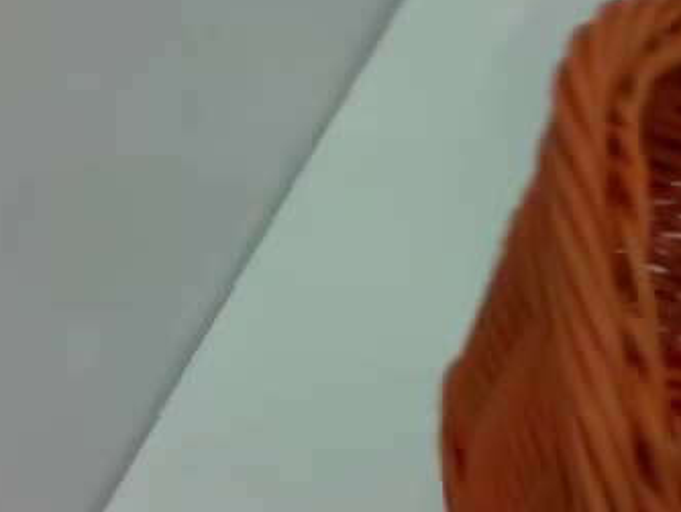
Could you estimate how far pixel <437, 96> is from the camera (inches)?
About 21.6 in

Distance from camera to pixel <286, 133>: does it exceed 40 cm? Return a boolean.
True

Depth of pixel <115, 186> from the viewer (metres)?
About 0.510 m

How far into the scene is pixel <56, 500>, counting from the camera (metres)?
About 0.549 m

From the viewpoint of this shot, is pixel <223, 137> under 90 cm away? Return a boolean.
True

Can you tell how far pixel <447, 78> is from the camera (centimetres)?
About 55.0 cm

